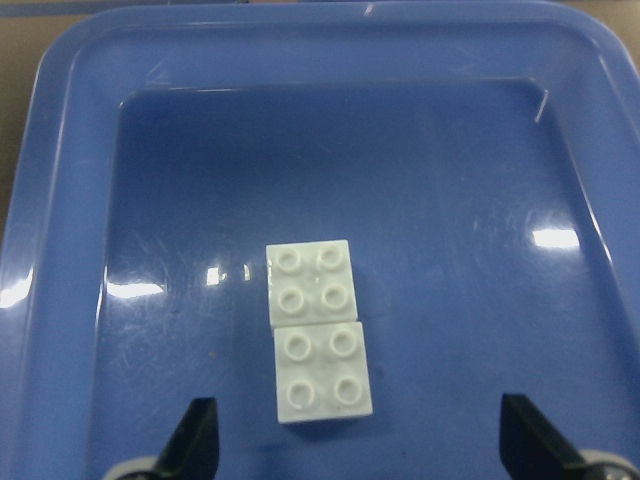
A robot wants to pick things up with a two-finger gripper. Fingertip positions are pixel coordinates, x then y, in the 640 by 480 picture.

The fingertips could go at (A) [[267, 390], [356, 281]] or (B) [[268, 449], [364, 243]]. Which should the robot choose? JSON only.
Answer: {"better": "B", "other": "too_narrow"}

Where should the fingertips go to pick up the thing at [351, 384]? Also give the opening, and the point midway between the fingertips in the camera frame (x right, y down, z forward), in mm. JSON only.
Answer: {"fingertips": [[242, 340], [383, 325]], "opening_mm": 55, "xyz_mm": [-3, 36, 180]}

